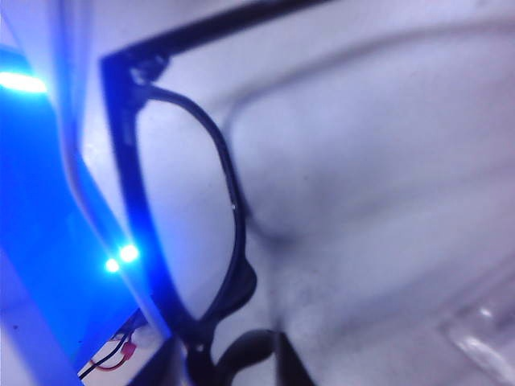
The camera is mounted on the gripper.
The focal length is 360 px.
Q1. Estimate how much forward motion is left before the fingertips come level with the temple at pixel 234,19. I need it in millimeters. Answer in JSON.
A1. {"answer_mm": 63}

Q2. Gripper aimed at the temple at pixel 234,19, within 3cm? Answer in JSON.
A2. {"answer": false}

